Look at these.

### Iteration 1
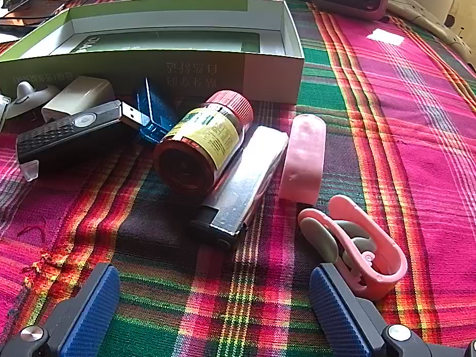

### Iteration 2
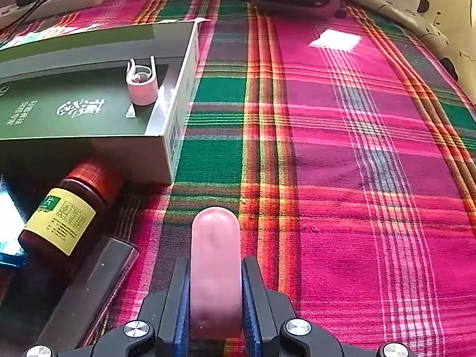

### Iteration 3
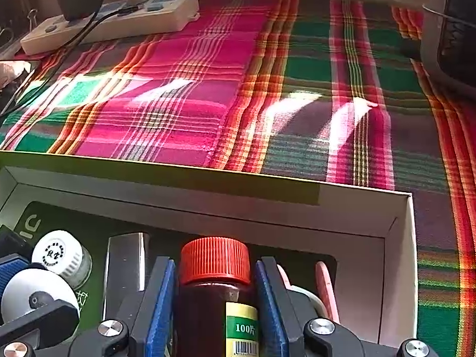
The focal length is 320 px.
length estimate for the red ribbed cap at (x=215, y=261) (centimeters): 2.5
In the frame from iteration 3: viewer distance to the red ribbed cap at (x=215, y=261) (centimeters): 11.1
